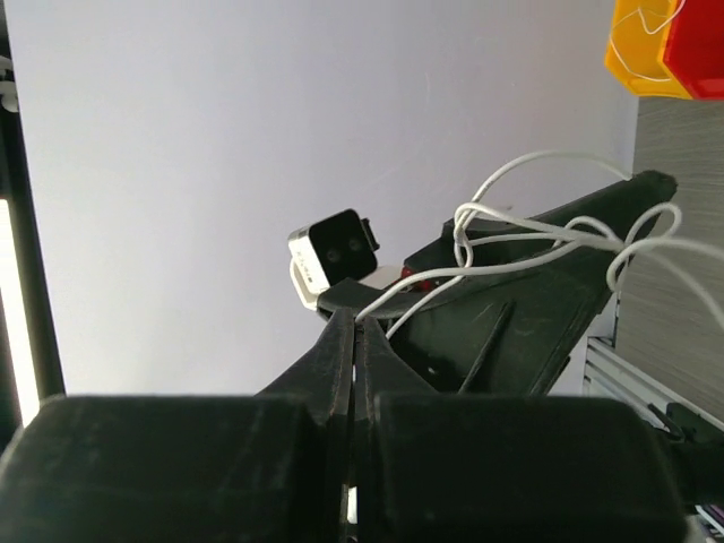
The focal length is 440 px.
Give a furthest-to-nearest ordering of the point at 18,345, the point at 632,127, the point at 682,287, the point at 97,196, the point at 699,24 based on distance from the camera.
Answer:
the point at 18,345 > the point at 97,196 > the point at 632,127 > the point at 682,287 > the point at 699,24

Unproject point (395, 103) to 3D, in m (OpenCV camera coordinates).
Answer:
(0.049, -0.261, 0.687)

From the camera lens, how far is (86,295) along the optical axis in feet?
2.406

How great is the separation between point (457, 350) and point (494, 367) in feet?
0.051

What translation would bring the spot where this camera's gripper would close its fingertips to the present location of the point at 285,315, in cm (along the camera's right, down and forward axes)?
(-12.9, 5.6, 60.1)

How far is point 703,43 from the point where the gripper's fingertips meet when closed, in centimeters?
53.6

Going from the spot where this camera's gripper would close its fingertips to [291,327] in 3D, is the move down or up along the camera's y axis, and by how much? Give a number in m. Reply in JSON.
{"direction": "down", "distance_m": 0.078}

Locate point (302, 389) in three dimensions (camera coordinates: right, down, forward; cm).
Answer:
(-1.2, 2.2, 8.4)

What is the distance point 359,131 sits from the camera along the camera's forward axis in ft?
2.277

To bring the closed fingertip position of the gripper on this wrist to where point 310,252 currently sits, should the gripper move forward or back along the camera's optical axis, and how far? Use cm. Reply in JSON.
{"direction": "forward", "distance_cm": 10.4}

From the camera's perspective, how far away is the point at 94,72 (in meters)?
0.665

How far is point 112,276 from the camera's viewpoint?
0.728 meters

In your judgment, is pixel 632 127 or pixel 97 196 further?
pixel 97 196

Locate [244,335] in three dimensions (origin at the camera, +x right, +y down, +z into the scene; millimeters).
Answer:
(-203, 110, 756)

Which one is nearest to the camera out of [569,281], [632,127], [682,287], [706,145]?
[569,281]

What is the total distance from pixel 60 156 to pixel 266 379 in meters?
0.487

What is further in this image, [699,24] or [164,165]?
[164,165]

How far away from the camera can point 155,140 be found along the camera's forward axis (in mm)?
686

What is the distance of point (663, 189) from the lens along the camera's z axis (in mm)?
186

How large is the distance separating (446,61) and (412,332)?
614 mm

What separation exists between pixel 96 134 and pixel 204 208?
197 millimetres

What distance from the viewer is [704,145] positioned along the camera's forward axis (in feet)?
1.683

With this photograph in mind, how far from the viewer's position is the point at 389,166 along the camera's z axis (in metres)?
0.706

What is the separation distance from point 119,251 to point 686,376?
83.8cm

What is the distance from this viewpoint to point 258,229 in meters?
0.719

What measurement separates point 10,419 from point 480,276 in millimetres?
2583

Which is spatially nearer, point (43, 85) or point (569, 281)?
point (569, 281)
